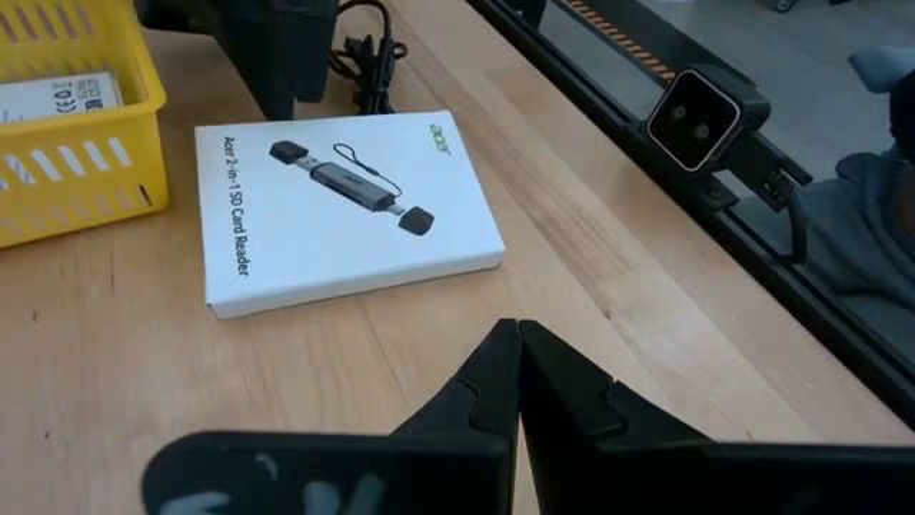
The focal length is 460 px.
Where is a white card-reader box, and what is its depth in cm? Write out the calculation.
Location: (343, 208)
Opposite edges: (202, 223), (486, 204)
Size in the image = √((486 - 202)² + (223 - 204)²) = 285 px
Physical size ≈ 11.5 cm
Distance = focal length · physical size / size in the image = 460 · 11.5 / 285 = 18.6 cm
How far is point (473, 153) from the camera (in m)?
0.26
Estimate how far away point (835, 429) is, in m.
0.19
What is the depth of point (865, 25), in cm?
248.3
